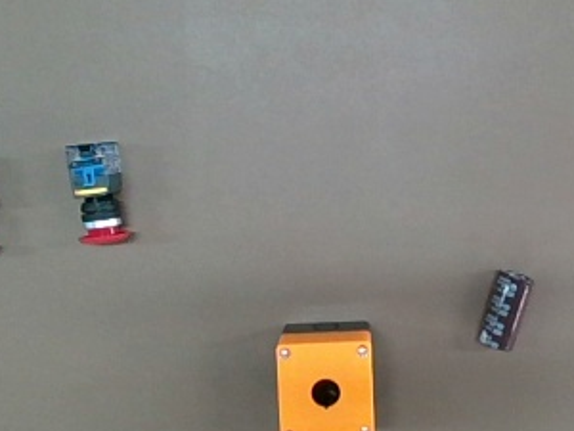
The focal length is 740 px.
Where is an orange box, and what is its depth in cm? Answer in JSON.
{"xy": [324, 361], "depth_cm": 56.0}
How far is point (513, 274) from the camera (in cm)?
60.9
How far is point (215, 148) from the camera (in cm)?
60.1
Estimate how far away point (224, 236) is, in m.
0.609
